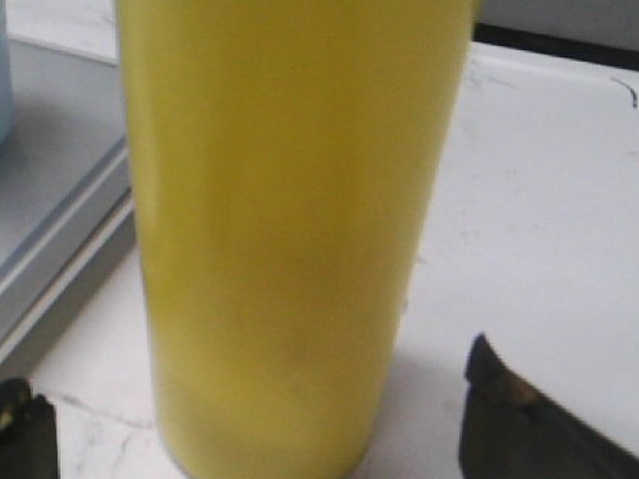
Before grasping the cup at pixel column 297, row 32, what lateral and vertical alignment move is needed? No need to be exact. Right by 0 centimetres, then up by 6 centimetres
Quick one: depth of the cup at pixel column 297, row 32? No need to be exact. About 10 centimetres
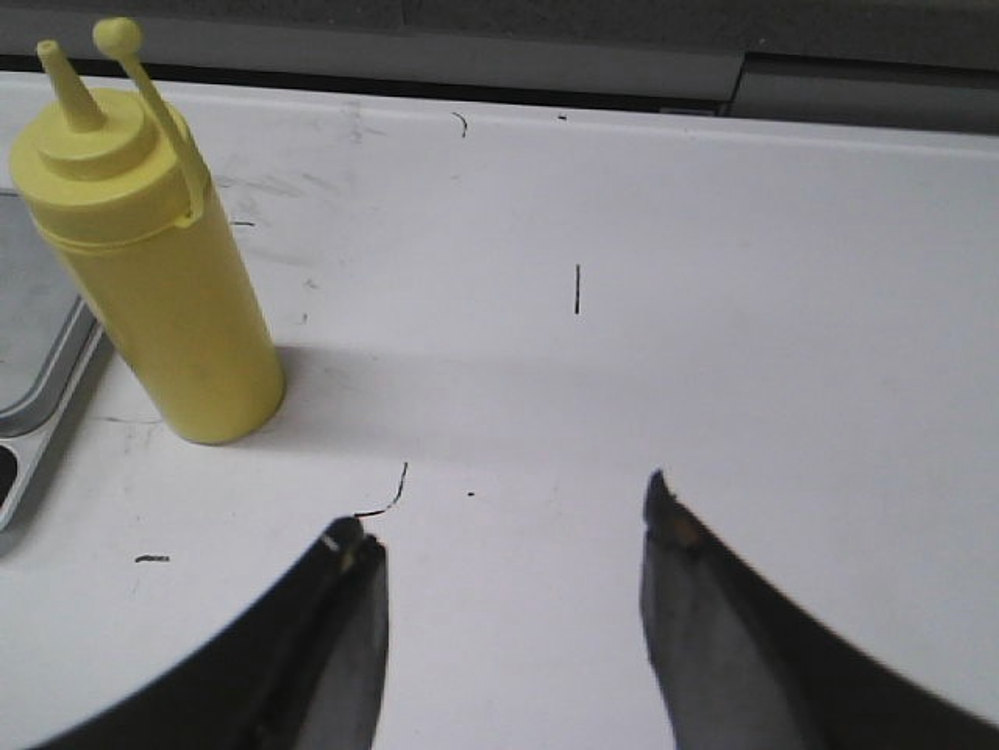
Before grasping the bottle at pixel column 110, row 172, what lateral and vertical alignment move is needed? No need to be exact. Left by 13 centimetres, then up by 4 centimetres
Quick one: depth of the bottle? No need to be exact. About 26 centimetres
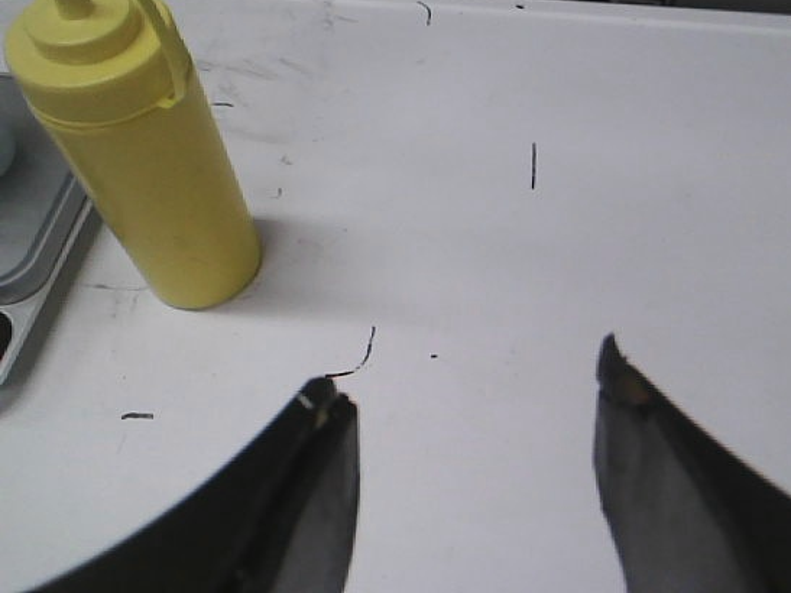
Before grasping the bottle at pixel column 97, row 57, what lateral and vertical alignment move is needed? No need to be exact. Left by 13 centimetres, then up by 4 centimetres
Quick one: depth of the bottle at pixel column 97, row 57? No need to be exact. About 26 centimetres
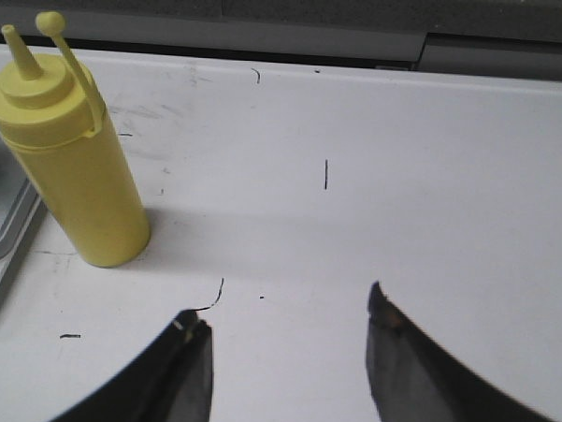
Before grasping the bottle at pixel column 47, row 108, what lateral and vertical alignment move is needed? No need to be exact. Left by 13 centimetres, then up by 4 centimetres
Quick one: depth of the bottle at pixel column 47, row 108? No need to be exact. About 26 centimetres
